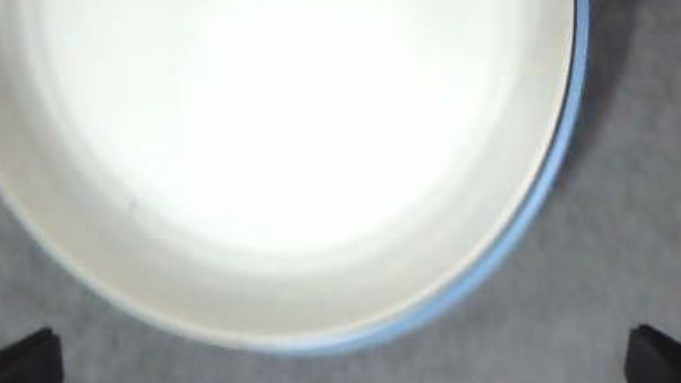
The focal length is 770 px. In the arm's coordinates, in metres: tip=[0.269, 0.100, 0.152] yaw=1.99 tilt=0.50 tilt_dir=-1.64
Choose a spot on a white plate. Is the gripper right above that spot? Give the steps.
White plate: at (254, 34)
Going straight down, the gripper lands at: (507, 227)
Error right in the image: about -0.091 m
Error up in the image: about 0.054 m
Image right, in the arm's axes = (cos(yaw), sin(yaw)) = (cos(1.99), sin(1.99)) = (-0.407, 0.913)
Image up, in the arm's axes = (-sin(yaw), cos(yaw)) = (-0.913, -0.407)
Move = error right * image right + error up * image up = -0.091 * (-0.407, 0.913) + 0.054 * (-0.913, -0.407) = (-0.012, -0.105) m
Target = tip + move = (0.269, 0.100) + (-0.012, -0.105) = (0.257, -0.005) m
Length of the move = sqrt((-0.012)^2 + (-0.105)^2) = 0.106 m
Lined up (within 0.02 m)? 0.106 >= 0.02, so no
